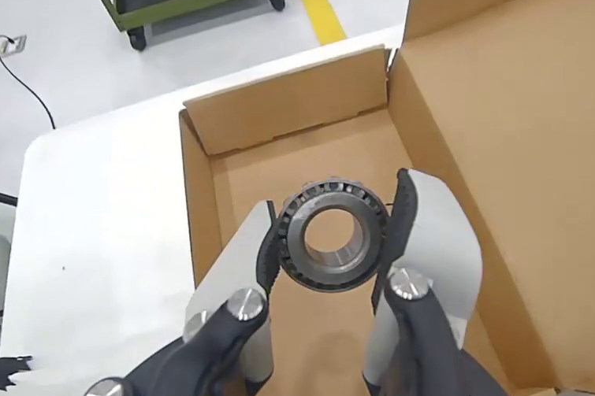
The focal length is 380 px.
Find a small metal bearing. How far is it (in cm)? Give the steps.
Position in the image: (331, 271)
Endpoints: (316, 290), (344, 180)
Size in pixels = sqrt((344 - 316)**2 + (290 - 180)**2) = 114 px
Physical size ~ 3.8 cm
Depth = focal length * physical size / size in pixels = 380 * 3.8 / 114 = 12.7 cm
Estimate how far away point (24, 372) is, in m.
0.241
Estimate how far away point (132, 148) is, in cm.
43.5
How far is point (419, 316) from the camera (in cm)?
8.0
